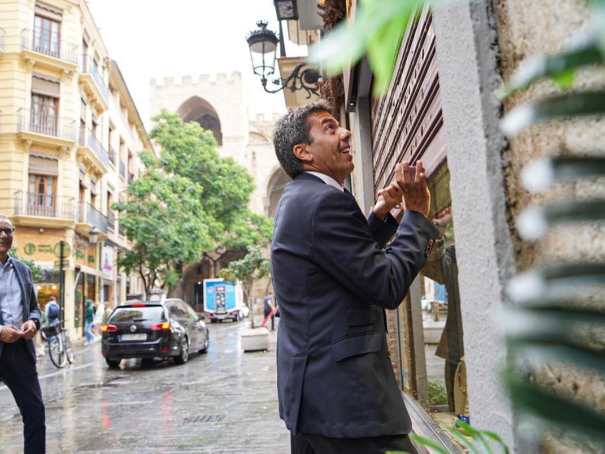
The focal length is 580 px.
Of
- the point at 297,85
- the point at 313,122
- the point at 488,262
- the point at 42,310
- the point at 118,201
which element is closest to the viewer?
the point at 488,262

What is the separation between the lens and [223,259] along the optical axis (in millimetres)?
53119

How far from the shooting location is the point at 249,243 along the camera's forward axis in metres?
43.4

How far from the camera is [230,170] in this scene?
134 ft

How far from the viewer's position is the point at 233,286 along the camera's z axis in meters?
42.3

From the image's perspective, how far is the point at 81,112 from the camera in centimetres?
2721

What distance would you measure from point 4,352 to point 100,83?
28.4 meters

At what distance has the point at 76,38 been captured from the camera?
2660 cm

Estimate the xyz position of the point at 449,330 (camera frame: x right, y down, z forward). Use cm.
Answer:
(91, 64, 359)

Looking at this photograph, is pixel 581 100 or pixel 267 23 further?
pixel 267 23

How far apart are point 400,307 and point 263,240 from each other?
41859 mm

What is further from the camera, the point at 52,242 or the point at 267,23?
the point at 52,242

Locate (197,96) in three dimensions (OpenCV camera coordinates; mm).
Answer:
(-10130, -12588, 55534)

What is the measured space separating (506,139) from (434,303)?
310 cm

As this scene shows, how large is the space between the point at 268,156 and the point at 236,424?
1987 inches

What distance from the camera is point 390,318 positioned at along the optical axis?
518 cm

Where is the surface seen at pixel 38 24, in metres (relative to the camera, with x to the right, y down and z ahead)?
(-11.77, -9.00, 25.37)

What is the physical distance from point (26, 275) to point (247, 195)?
38.0 m

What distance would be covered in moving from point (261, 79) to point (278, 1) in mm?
1824

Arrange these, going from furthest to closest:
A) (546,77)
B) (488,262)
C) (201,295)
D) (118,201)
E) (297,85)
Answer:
(201,295) > (118,201) > (297,85) > (488,262) > (546,77)

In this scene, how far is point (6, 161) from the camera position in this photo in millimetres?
23921

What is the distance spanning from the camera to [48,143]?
24978mm

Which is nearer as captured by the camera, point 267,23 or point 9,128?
point 267,23
